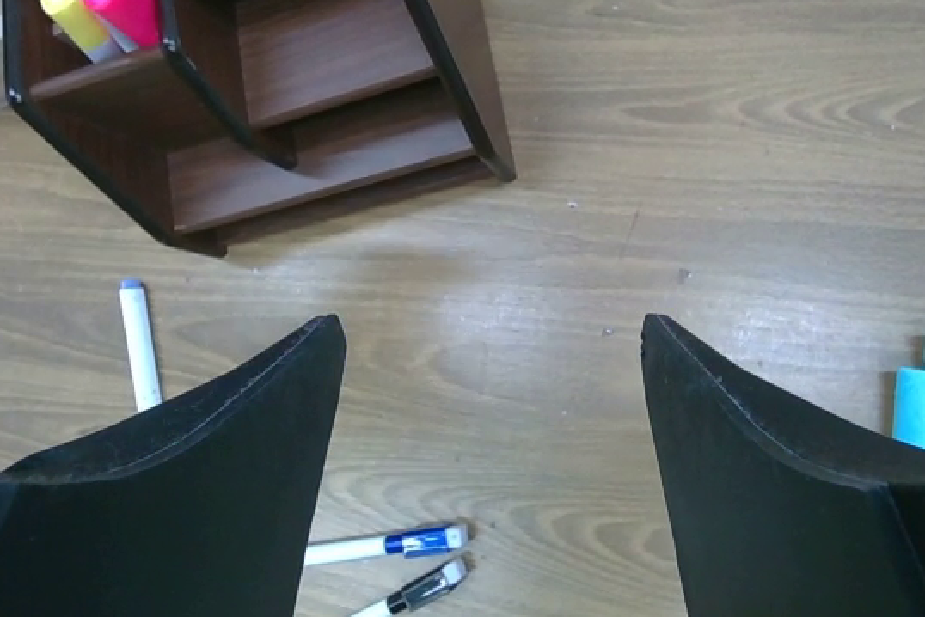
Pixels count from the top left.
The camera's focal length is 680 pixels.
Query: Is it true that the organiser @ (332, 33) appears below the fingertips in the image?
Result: No.
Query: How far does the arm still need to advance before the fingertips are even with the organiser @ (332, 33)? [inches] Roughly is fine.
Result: 7 in from the fingertips.
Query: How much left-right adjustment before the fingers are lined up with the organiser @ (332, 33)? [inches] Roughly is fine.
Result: Looks like 3 in to the left.
